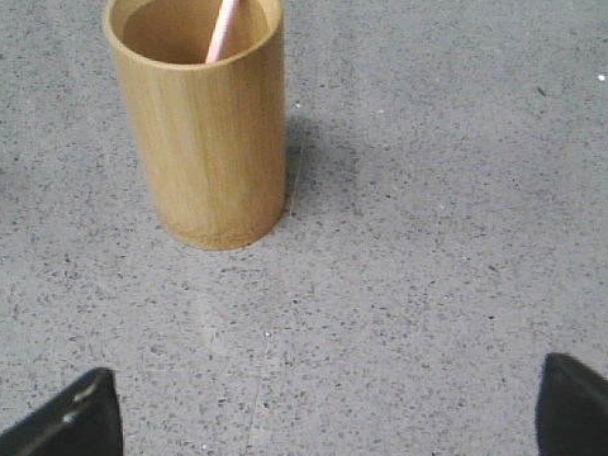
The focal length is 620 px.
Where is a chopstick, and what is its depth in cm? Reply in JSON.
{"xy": [229, 5], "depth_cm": 30.2}
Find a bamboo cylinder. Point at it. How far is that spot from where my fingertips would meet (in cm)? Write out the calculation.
Where the fingertips would meet: at (341, 408), depth ≈ 11.7 cm
Bamboo cylinder: at (200, 105), depth ≈ 27.1 cm
Ahead = object depth − fingertip depth = 27.1 − 11.7 = 15.4 cm
Right of the fingertips ≈ -5.7 cm
Down from the fingertips ≈ -8.9 cm
Straight-line distance = √(ahead² + right² + down²) = √(15.4² + (-5.7)² + (-8.9)²) = 18.7 cm
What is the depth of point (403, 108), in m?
0.447
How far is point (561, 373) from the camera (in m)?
0.105
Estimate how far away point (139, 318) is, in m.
0.331
